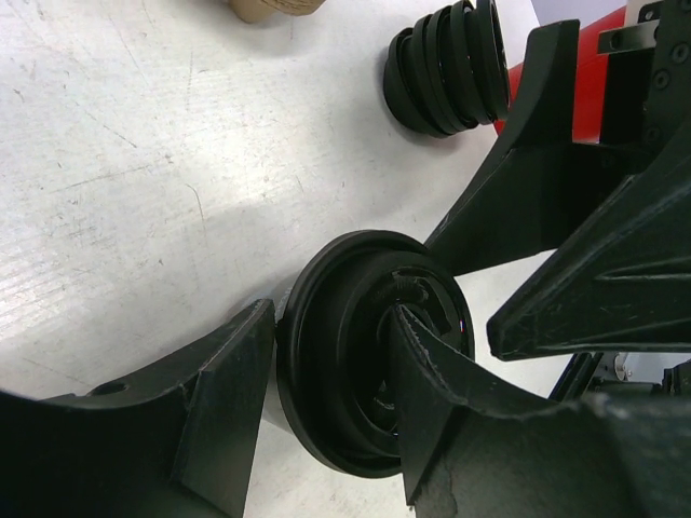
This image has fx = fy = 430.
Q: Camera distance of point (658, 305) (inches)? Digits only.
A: 5.0
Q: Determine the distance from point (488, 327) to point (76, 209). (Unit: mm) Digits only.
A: 177
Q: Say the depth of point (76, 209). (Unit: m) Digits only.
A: 0.186
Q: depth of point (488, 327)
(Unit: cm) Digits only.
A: 13.2
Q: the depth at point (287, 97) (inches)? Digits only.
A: 10.7
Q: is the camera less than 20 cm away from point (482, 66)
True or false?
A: False.
